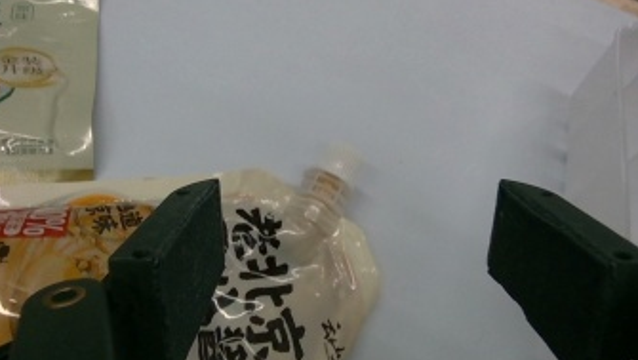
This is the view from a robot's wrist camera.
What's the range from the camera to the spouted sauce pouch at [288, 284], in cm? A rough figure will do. around 16 centimetres
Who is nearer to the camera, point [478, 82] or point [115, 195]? point [115, 195]
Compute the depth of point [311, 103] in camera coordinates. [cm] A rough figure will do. around 21 centimetres
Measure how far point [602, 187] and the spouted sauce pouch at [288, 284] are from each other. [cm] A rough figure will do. around 14 centimetres
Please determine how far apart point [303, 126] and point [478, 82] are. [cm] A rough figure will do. around 12 centimetres
